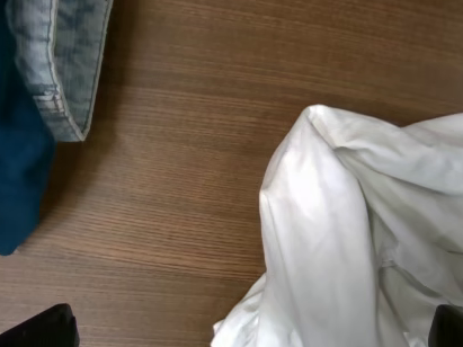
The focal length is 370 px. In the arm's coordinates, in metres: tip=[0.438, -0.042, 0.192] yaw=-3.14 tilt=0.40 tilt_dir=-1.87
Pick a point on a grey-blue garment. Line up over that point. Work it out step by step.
Grey-blue garment: at (46, 44)
Going straight down, the gripper lands at: (223, 216)
Gap right in the picture ≈ -0.102 m
Gap up in the picture ≈ 0.107 m
Picture right, in the arm's axes = (cos(yaw), sin(yaw)) = (cos(-3.14), sin(-3.14)) = (-1.000, -0.002)
Picture up, in the arm's axes = (-sin(yaw), cos(yaw)) = (0.002, -1.000)
Move = gap right * picture right + gap up * picture up = -0.102 * (-1.000, -0.002) + 0.107 * (0.002, -1.000) = (0.102, -0.107) m
New position = tip + move = (0.438, -0.042) + (0.102, -0.107) = (0.540, -0.149) m
Distance to move = sqrt(0.102^2 + (-0.107)^2) = 0.148 m
Lined up before the move (within 0.02 m)? 0.148 >= 0.02, so no
